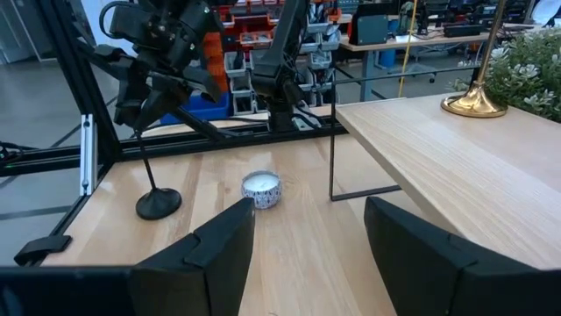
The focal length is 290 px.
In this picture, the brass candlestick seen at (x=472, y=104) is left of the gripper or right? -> right
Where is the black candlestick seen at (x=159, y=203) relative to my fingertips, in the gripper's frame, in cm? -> left 19.9 cm, down 16.2 cm, forward 29.0 cm
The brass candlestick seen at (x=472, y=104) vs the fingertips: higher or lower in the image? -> higher
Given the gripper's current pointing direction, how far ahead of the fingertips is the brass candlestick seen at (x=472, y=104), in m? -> 0.227 m
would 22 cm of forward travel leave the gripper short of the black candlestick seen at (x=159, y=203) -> yes
